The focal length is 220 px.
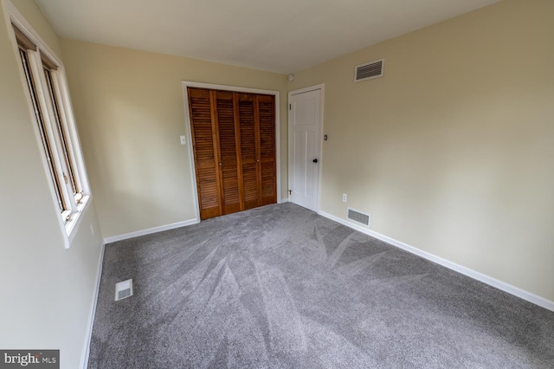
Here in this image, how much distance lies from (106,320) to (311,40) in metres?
3.29

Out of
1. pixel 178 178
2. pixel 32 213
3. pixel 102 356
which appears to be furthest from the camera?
pixel 178 178

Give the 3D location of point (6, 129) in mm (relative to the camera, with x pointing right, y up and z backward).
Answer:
(-1255, 255, -1010)

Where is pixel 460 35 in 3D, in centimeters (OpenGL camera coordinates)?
(165, 135, -196)

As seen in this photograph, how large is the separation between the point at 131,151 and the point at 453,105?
368 cm

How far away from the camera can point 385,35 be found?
2.37m

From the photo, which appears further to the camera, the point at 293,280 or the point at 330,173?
the point at 330,173

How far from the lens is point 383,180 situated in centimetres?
275

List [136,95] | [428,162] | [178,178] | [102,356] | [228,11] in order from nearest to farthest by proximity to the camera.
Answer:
1. [102,356]
2. [228,11]
3. [428,162]
4. [136,95]
5. [178,178]

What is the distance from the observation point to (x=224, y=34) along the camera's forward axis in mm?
2297

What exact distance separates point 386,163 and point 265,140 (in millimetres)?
2071

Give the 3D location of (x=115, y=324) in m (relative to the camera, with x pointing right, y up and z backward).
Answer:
(-1.23, -1.06, -1.65)

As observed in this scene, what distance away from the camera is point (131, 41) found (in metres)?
2.46

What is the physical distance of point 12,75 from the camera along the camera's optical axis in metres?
1.14

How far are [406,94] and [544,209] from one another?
1523 millimetres

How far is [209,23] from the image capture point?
6.79 feet

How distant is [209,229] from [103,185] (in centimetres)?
144

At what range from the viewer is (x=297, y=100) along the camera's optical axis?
12.6 feet

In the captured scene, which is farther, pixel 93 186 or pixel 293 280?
pixel 93 186

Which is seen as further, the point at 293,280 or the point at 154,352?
the point at 293,280

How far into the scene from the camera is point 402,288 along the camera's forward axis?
2.00 metres

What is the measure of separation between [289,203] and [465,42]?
10.6 ft

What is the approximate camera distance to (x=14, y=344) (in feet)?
2.62
